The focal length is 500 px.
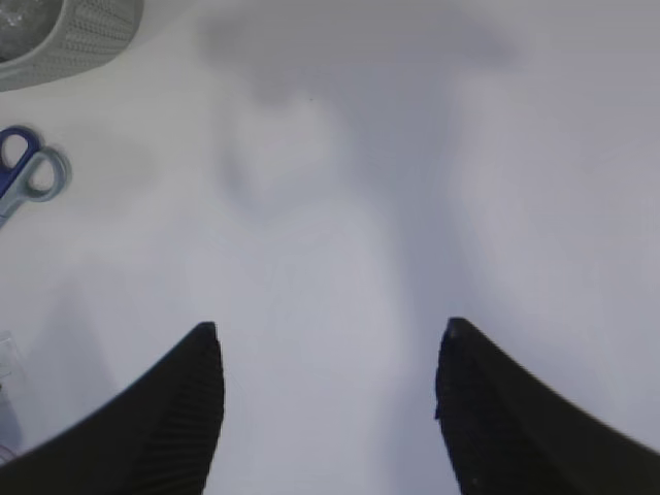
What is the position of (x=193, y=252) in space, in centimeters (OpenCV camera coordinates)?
(-9.1, 1.6, 33.1)

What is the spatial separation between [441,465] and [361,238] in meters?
0.162

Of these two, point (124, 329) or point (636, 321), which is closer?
point (636, 321)

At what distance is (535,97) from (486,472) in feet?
0.831

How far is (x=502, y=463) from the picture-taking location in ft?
0.271

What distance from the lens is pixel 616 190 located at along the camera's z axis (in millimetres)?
299

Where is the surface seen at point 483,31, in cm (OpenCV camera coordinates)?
(8.6, -11.2, 29.2)

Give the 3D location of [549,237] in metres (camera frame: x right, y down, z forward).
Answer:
(0.131, 0.006, 0.307)

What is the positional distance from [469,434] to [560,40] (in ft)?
0.855

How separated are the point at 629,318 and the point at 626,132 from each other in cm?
11.2

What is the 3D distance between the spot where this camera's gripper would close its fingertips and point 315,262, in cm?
20.3

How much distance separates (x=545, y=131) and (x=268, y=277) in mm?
191

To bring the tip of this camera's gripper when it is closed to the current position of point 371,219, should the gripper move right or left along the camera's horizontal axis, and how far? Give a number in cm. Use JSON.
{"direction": "right", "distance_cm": 2.6}

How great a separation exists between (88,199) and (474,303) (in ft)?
0.845

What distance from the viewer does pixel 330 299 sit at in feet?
1.074

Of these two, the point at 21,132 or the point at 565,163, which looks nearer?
the point at 565,163

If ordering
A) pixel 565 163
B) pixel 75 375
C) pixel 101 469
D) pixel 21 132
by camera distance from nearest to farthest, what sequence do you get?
pixel 101 469 → pixel 565 163 → pixel 21 132 → pixel 75 375

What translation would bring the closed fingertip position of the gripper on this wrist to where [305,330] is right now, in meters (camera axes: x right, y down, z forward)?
(-0.016, 0.042, 0.212)

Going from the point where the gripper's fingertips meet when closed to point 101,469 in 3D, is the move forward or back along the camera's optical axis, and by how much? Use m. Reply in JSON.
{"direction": "back", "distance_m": 0.056}

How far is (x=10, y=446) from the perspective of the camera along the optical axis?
0.370 meters

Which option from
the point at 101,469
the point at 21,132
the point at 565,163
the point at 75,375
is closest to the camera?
the point at 101,469

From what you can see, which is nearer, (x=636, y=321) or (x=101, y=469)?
(x=101, y=469)

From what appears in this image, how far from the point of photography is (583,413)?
8.0 centimetres

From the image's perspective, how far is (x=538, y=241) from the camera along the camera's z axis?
30.8cm

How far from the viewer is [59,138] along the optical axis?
1.074 ft

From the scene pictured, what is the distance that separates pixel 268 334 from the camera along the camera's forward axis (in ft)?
1.101

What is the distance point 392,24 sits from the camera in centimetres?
29.6
